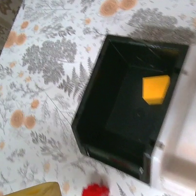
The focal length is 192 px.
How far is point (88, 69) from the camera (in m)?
0.371
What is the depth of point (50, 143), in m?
0.368
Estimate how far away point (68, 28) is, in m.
0.414
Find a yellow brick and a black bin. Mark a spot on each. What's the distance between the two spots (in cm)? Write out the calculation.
Yellow brick: pixel (156, 89), depth ≈ 27.5 cm
Black bin: pixel (115, 146), depth ≈ 31.4 cm
Offset in the image plane ≈ 10.8 cm
Depth offset = 31.4 − 27.5 = 3.9 cm
Straight-line distance = √(offset in the image plane² + depth offset²) = √(10.8² + 3.9²) = 11.5 cm
